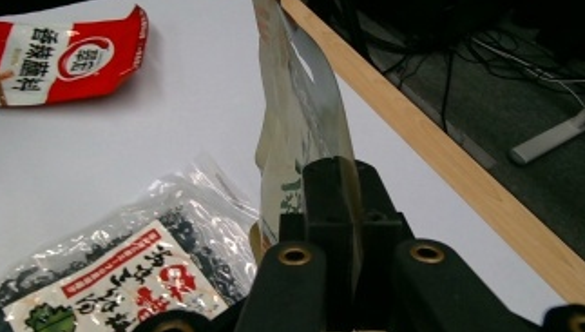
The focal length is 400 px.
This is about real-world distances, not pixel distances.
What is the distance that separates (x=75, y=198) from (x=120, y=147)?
0.067 meters

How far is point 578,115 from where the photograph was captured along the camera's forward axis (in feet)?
4.897

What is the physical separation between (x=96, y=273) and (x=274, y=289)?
29.3cm

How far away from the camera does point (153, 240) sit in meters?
0.327

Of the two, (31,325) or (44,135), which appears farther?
(44,135)

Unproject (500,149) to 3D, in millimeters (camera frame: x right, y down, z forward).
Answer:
(772, -60, 1434)

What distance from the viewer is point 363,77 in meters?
0.535

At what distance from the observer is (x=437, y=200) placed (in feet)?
1.344

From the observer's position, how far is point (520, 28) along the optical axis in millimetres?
1951

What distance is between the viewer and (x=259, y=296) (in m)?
0.061

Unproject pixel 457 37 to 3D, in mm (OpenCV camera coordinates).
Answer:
(738, -576, 1734)

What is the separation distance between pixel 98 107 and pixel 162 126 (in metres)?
0.075

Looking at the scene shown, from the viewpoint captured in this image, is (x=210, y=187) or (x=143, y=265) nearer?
(x=143, y=265)

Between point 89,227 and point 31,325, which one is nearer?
point 31,325

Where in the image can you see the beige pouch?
(296,109)

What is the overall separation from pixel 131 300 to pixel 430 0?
5.153 ft

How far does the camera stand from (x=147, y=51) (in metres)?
0.500

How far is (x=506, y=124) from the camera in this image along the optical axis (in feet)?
4.992
